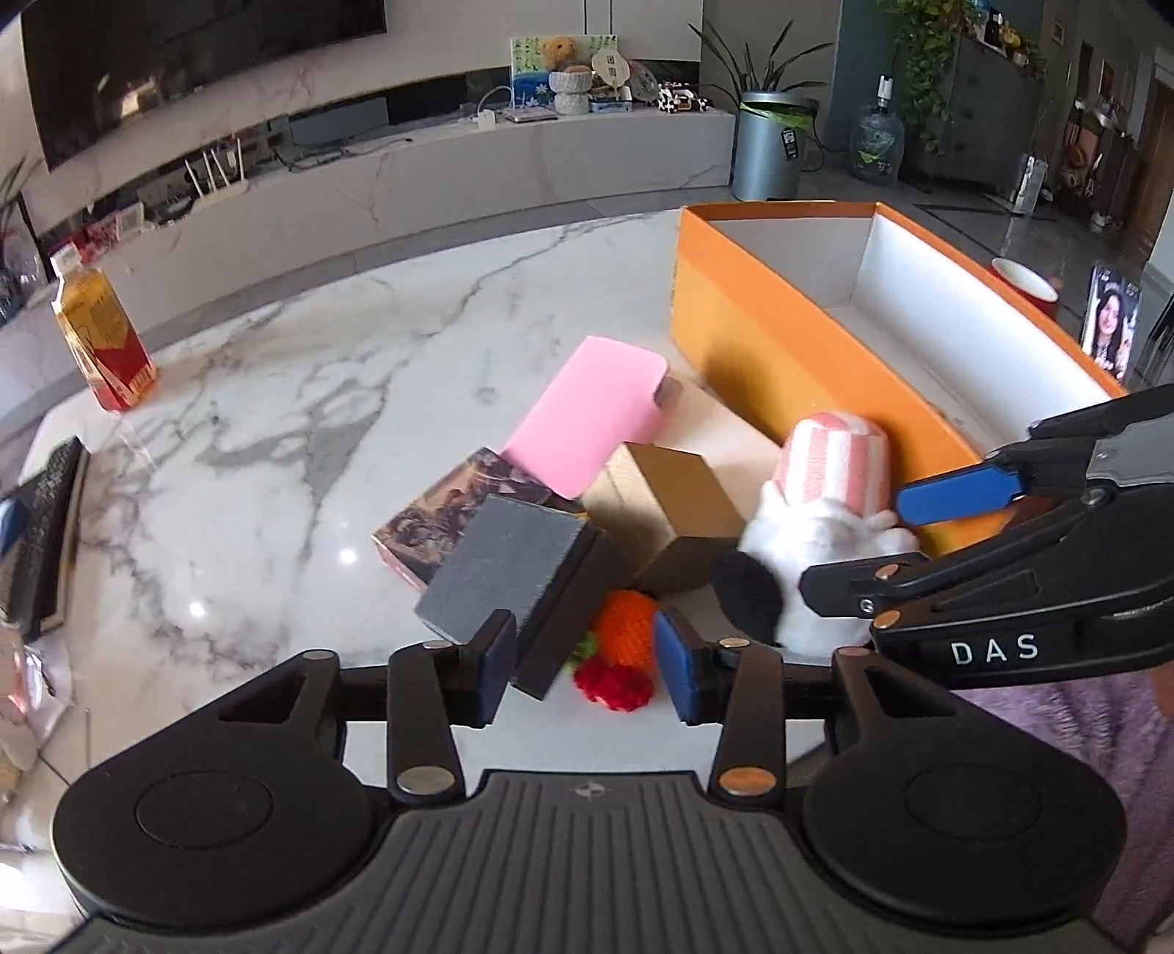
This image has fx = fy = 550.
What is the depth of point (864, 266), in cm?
44.7
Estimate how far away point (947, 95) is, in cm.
170.5
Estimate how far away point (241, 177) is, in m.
1.284
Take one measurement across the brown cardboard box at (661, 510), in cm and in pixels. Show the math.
Real span ≈ 7.9 cm
Opposite edges: (620, 447), (707, 581)
Span in the image = √((707 − 620)² + (581 − 447)²) = 160 px
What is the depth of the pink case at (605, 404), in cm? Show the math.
Real span ≈ 10.1 cm
Opposite edges: (546, 485), (646, 350)
Span in the image = √((646 − 546)² + (485 − 350)²) = 168 px
Depth = focal length × real span / span in the image = 550 × 10.1 / 168 = 33.1 cm
